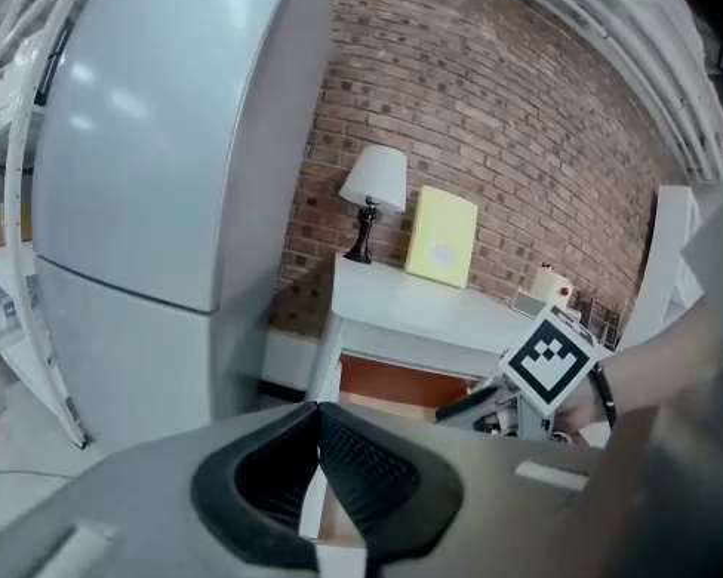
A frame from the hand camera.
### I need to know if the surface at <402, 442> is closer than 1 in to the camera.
No.

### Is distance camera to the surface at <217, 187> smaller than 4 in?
No.

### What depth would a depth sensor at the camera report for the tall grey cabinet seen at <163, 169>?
~7.7 in.

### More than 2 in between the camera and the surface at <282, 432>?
Yes.

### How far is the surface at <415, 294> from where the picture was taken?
~20.4 in.

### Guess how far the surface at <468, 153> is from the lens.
~31.3 in.

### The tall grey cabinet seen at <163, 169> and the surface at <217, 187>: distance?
~3.4 in.

